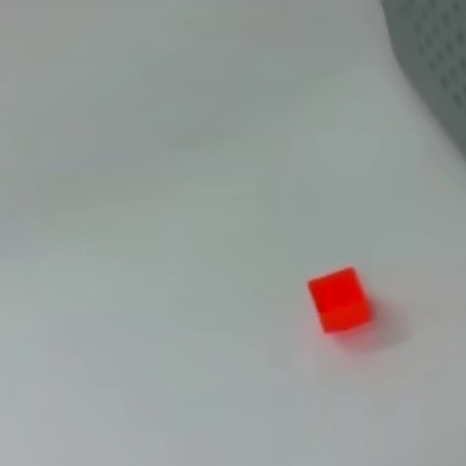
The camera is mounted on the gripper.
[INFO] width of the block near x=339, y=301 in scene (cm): 1.7
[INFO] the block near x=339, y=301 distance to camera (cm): 37.5
